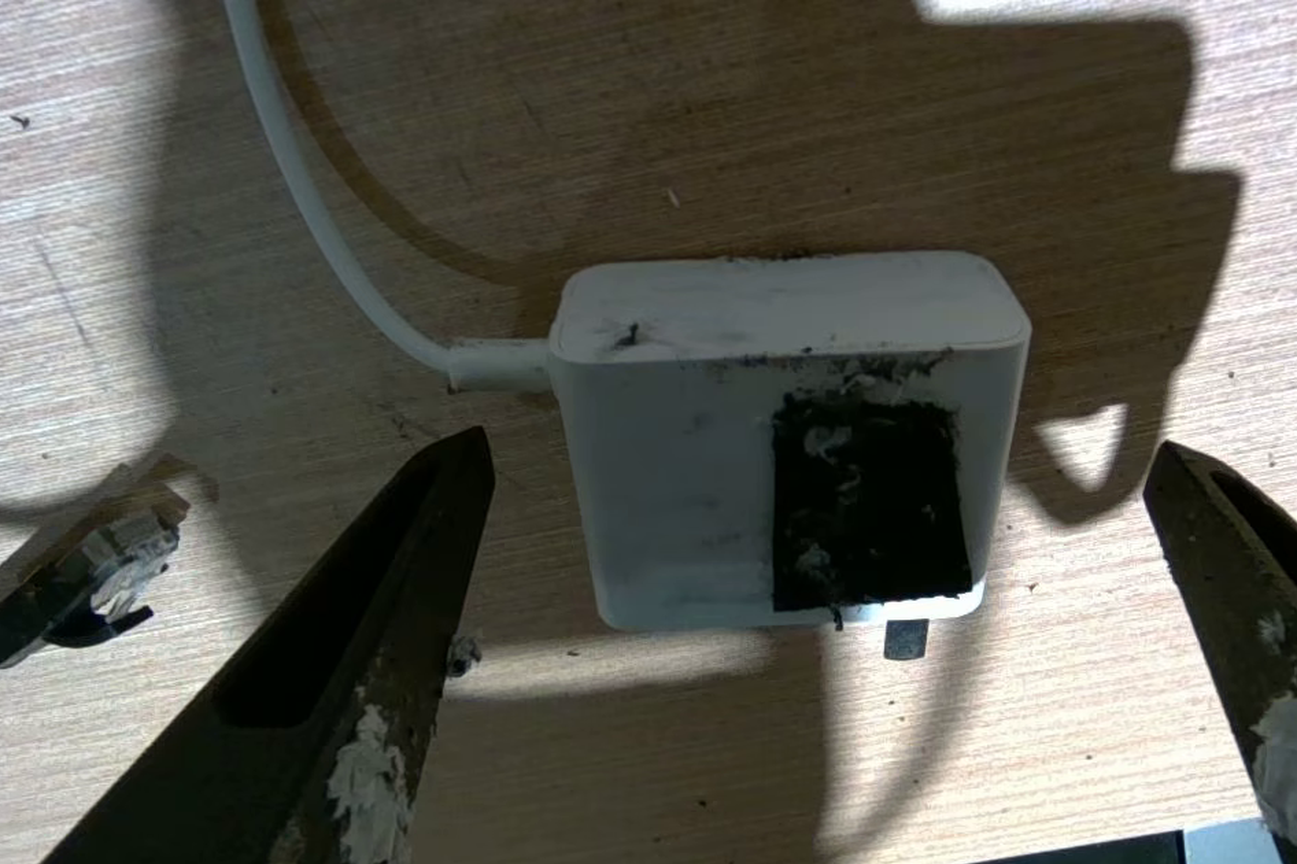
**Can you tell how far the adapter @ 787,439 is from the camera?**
Somewhere near 0.108 m.

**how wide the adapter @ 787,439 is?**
It's about 0.054 m across.

